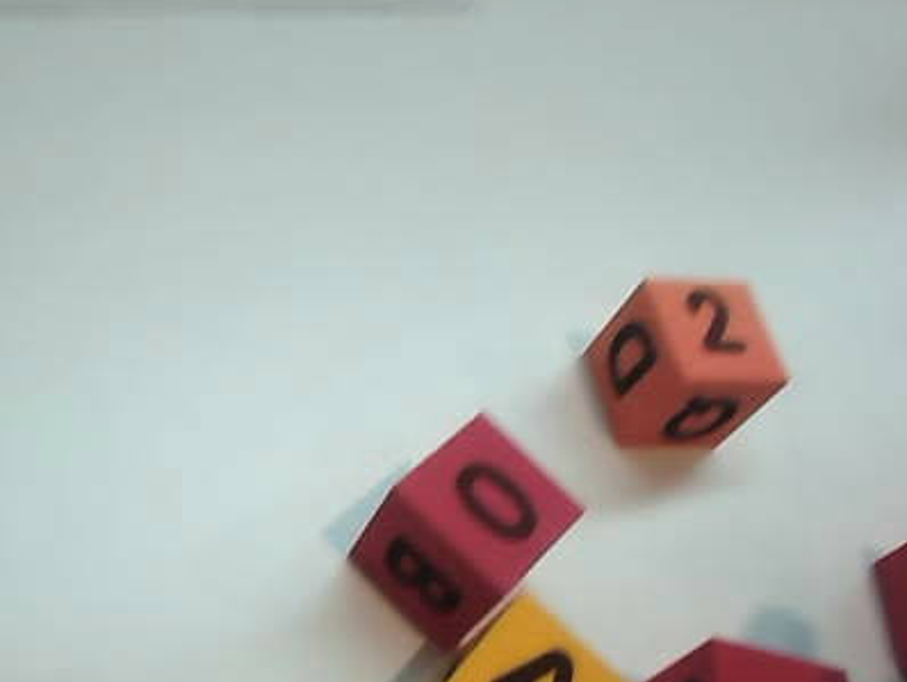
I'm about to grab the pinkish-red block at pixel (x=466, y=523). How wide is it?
approximately 70 mm
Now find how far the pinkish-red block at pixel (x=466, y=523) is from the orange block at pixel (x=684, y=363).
approximately 130 mm
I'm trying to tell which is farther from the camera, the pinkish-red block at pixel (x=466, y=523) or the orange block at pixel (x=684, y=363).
the orange block
